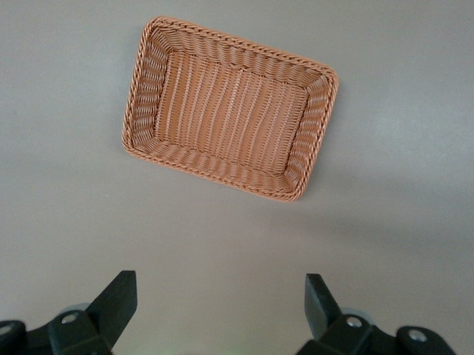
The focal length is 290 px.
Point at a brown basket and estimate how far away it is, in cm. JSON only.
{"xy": [229, 110], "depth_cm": 55.1}
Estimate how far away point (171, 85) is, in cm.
54.8
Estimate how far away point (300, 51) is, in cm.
52.7
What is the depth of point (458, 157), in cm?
54.6
